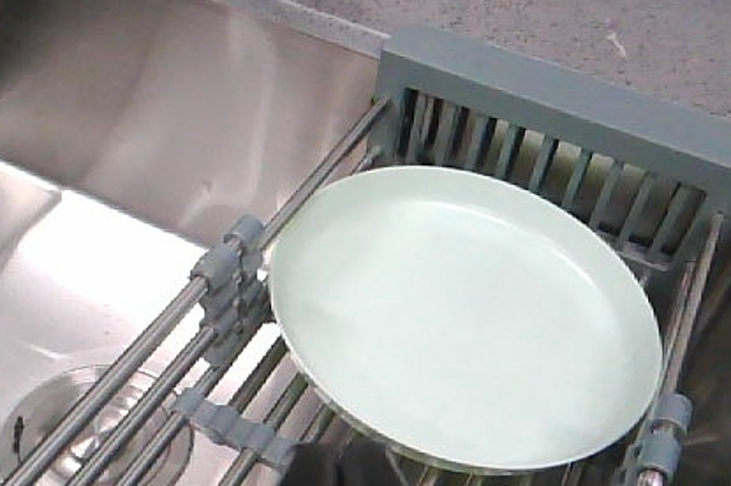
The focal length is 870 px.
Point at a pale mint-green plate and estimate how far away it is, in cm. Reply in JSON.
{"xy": [465, 316], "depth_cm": 38.6}
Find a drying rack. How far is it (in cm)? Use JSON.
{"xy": [134, 425], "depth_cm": 30.8}
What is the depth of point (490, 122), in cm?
43.8
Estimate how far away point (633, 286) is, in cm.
37.8
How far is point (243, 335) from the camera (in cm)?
38.4
